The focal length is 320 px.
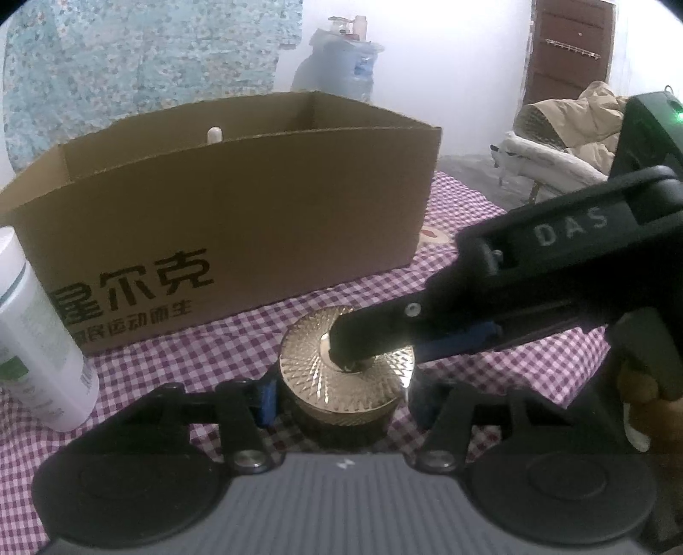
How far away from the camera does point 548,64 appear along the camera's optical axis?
1.798 m

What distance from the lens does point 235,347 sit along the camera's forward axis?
0.177 meters

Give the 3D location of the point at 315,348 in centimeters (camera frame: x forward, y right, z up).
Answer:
(12.5, -1.1, -2.3)

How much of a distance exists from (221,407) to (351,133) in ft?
0.478

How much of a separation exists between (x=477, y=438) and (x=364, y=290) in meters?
0.127

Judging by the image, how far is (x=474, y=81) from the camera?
5.861 ft

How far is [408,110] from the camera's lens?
66.12 inches

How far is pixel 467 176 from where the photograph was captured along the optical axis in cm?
188.5

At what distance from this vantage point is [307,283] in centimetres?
21.3

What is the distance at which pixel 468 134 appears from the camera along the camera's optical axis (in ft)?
6.824

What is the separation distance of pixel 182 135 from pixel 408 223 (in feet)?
0.844

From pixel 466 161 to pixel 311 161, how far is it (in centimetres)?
241.3

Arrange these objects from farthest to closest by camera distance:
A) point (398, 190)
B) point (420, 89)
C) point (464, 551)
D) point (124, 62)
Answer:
point (420, 89), point (124, 62), point (398, 190), point (464, 551)

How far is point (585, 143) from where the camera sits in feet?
1.753

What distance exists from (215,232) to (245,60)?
1.380 meters

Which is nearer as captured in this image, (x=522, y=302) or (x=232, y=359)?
(x=522, y=302)

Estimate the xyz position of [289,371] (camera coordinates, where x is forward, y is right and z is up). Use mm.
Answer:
(118, -21, -31)

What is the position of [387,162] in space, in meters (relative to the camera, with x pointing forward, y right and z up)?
(0.180, 0.027, 0.077)

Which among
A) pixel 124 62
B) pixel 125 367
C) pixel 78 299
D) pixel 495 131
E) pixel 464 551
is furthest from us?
pixel 495 131

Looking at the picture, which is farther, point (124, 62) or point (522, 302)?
point (124, 62)

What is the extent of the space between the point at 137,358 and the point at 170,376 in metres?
0.028

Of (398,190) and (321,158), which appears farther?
(398,190)

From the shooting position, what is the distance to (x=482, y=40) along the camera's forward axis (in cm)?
157.4
